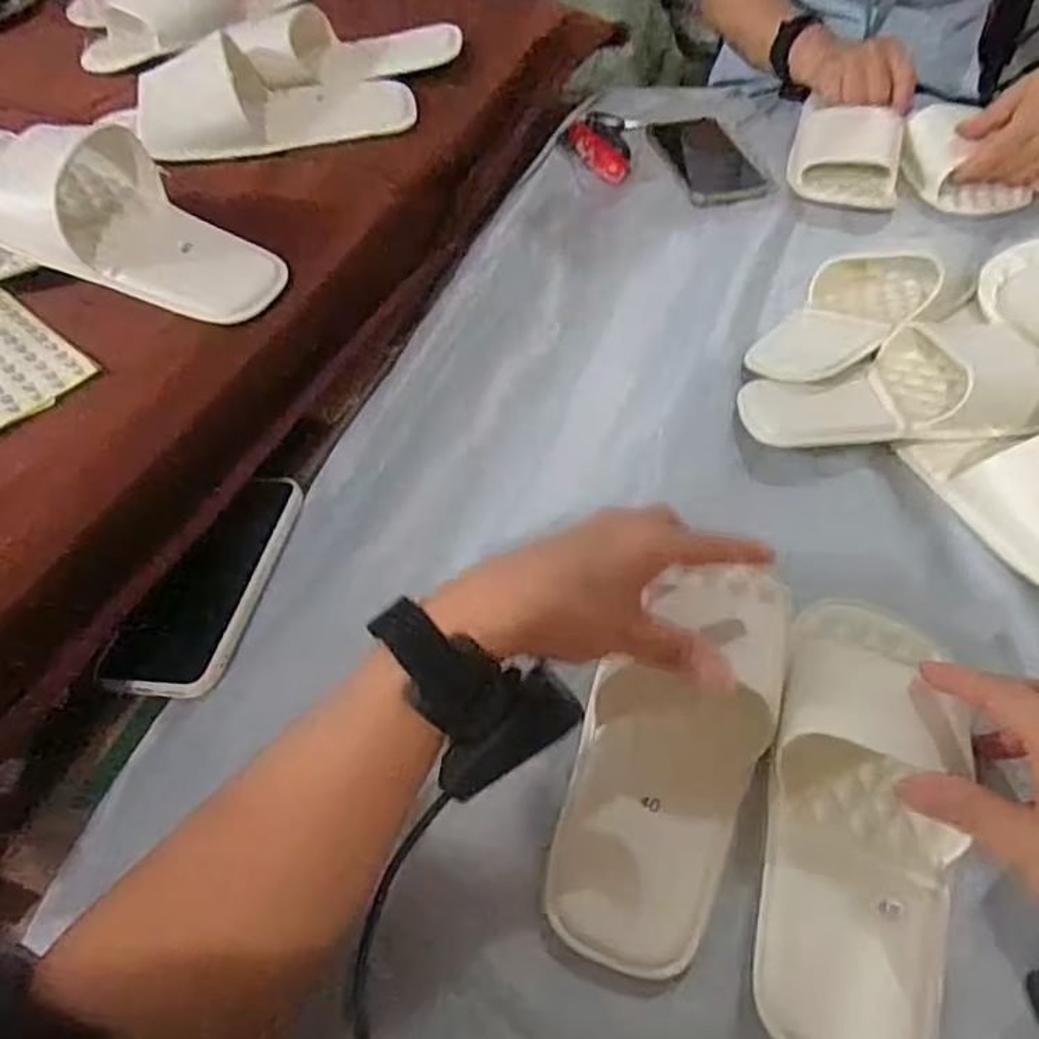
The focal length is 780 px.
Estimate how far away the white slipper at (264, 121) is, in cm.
64.5
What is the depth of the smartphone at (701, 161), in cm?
78.6
